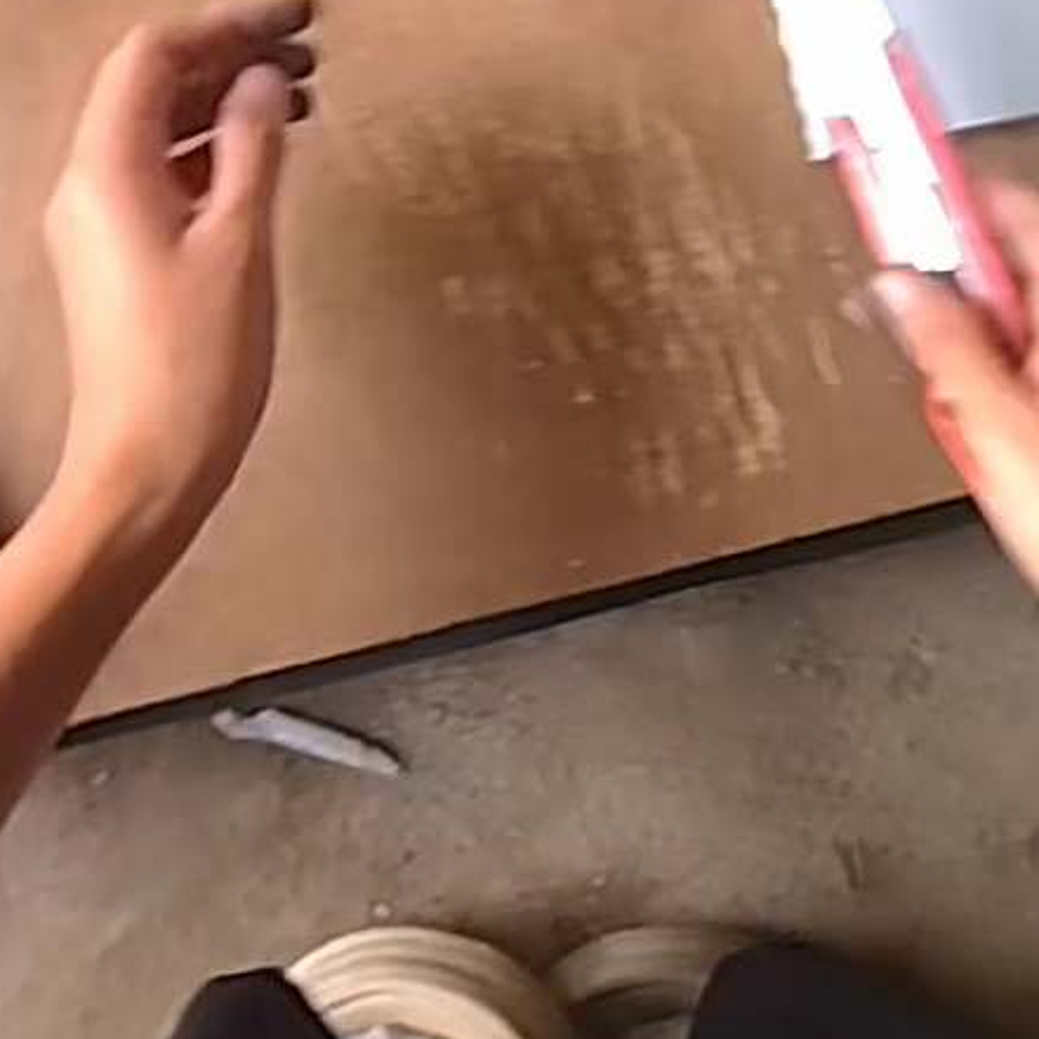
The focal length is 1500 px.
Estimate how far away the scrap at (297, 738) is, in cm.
52.2
